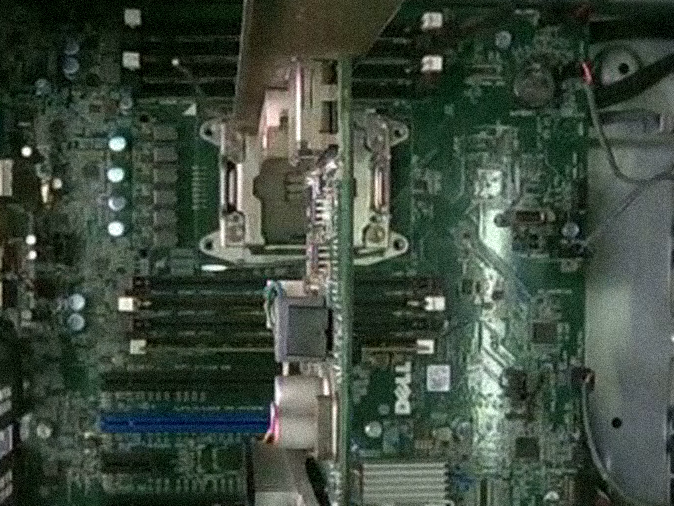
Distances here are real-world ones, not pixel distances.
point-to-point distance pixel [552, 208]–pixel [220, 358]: 183 mm.
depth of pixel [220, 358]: 381 mm.
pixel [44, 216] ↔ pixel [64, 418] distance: 101 mm.
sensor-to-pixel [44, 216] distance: 374 mm.
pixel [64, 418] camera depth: 371 mm.
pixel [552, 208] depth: 411 mm.
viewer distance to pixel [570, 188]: 412 mm.
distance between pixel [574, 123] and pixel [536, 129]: 20 mm.
